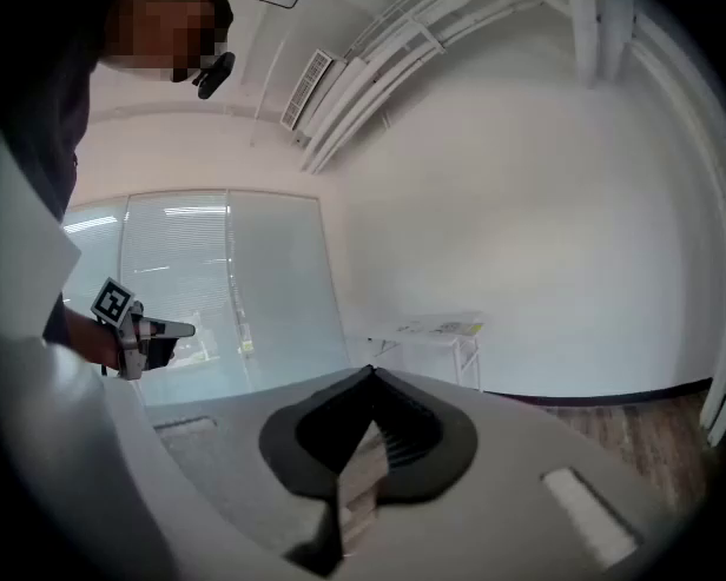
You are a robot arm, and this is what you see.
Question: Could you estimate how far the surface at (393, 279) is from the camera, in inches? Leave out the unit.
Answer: 62.4

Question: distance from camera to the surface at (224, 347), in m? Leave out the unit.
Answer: 1.317

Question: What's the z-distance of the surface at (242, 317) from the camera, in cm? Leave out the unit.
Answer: 144.3

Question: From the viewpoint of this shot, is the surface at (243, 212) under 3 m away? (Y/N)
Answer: Y

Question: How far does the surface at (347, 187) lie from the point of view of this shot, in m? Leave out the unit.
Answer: 1.969

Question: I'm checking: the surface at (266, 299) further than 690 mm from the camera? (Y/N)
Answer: Y

